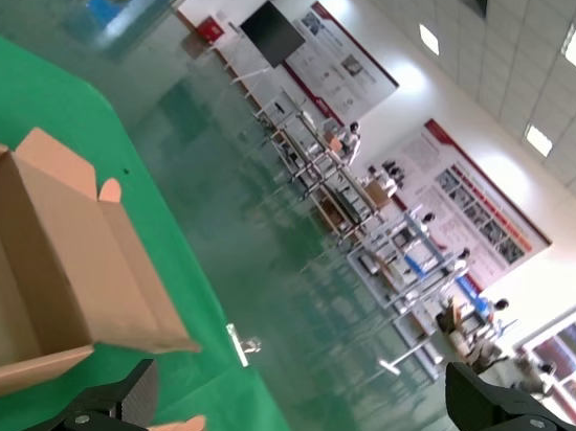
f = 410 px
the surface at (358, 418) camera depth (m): 2.54
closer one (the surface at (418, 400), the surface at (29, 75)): surface at (29, 75)
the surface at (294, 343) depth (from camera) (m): 2.59
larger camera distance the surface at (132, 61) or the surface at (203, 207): surface at (132, 61)
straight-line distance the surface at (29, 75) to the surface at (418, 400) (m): 3.56
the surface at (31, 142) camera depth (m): 0.47
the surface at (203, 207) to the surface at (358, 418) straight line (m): 1.72
